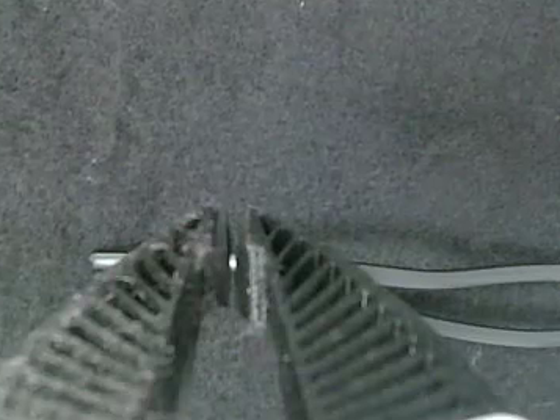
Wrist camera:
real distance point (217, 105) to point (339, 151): 3.4 centimeters.
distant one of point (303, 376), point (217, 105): Point (217, 105).
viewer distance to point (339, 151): 18.7 centimeters.
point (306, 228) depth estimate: 19.2 centimeters.
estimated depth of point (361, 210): 19.1 centimeters.
